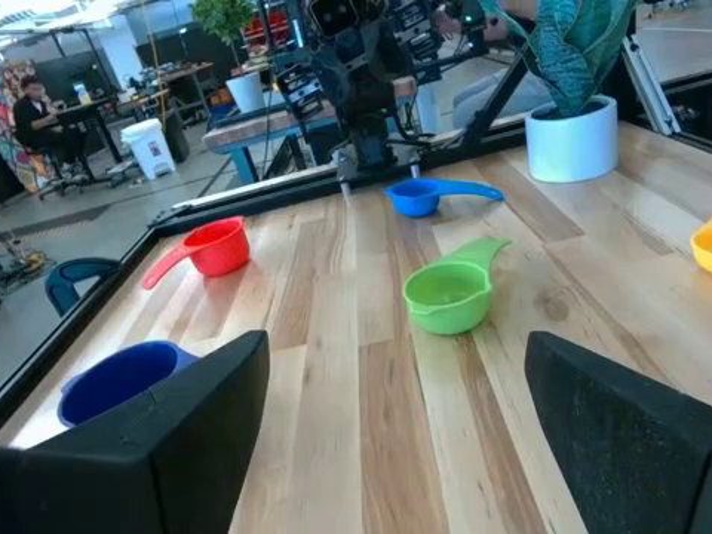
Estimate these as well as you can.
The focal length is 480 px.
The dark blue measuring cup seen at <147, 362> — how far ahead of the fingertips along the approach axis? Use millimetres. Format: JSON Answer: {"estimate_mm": 223}
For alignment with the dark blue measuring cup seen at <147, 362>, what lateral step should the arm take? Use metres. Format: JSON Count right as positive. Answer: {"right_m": -0.174}
